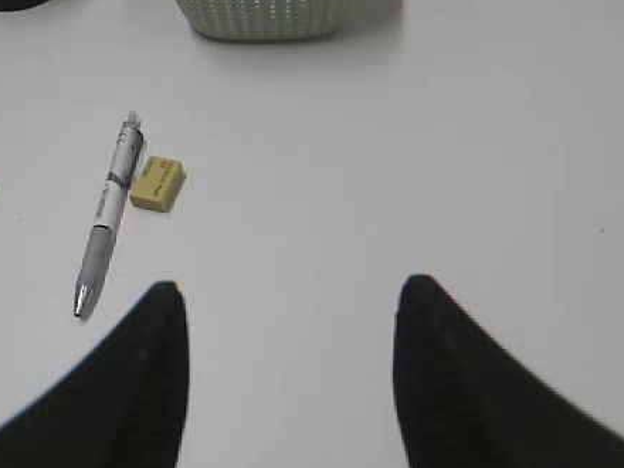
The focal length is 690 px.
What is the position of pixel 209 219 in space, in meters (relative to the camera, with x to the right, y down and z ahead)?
(-0.060, -0.009, 0.404)

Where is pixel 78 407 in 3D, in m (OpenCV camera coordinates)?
(-0.027, 0.020, 0.081)

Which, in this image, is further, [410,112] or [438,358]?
[410,112]

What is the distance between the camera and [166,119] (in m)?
0.448

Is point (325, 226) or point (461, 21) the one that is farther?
point (461, 21)

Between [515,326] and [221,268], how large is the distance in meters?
0.158

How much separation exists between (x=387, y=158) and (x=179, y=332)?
331 millimetres

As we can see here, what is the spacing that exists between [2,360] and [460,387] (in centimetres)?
32.4

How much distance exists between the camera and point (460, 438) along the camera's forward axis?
0.087 m

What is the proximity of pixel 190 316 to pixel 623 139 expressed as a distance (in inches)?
11.21

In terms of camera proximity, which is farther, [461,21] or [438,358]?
[461,21]

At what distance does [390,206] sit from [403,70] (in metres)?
0.117

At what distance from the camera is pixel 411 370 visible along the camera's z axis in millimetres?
109

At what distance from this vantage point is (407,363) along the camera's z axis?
11.2cm

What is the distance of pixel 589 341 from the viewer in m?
0.361

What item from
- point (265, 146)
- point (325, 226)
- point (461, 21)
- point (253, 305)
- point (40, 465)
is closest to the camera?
point (40, 465)

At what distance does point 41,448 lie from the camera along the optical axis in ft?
0.240

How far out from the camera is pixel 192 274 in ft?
1.256

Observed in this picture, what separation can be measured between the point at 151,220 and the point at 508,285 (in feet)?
0.667

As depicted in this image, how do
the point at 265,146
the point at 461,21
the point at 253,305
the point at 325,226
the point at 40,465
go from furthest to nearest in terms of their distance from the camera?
the point at 461,21, the point at 265,146, the point at 325,226, the point at 253,305, the point at 40,465

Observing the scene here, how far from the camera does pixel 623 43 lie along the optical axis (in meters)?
0.484

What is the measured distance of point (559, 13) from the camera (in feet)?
1.649

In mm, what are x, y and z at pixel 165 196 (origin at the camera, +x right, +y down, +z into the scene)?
(-85, -22, 401)
